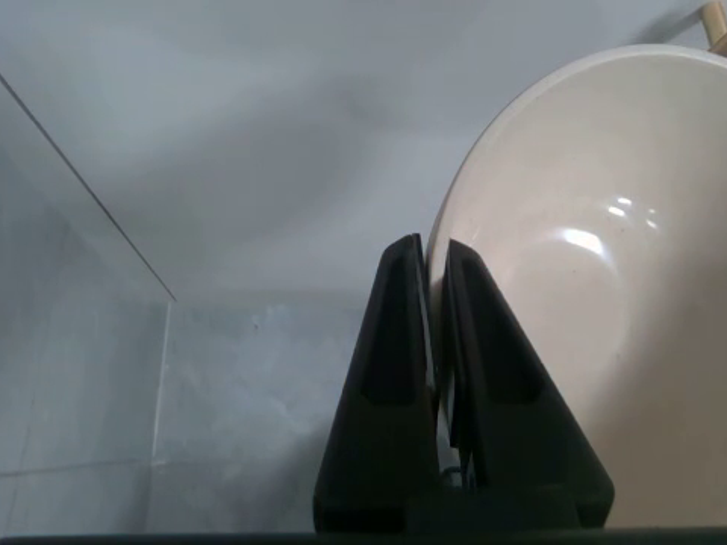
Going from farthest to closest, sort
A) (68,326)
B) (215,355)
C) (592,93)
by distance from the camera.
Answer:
(215,355)
(68,326)
(592,93)

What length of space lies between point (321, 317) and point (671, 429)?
0.681 metres

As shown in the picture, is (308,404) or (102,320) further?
(308,404)

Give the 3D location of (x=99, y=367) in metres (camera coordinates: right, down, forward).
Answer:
(-0.281, 0.101, 0.541)

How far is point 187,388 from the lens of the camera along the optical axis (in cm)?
76.2

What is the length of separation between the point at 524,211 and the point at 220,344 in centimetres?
69.4

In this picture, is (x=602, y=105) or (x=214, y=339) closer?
(x=602, y=105)

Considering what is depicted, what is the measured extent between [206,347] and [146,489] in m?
0.213

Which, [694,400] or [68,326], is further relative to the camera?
[68,326]

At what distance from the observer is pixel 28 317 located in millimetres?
406

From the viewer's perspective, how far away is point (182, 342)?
0.775 meters

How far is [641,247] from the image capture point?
174 millimetres

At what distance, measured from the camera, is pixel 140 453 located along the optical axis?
67.4 centimetres

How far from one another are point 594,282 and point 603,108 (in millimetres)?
63

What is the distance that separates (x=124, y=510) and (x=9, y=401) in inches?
12.31

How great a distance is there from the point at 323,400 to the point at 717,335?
676 mm

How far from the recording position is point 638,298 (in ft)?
0.581

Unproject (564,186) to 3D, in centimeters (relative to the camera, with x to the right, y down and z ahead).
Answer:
(6.7, -2.9, 16.2)

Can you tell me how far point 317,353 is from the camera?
2.649 feet

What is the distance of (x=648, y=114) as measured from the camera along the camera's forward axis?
0.146m

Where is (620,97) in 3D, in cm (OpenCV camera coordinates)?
(7.5, -5.1, 14.0)

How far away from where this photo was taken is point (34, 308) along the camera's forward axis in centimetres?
41.5

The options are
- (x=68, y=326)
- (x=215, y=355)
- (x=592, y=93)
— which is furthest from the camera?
(x=215, y=355)
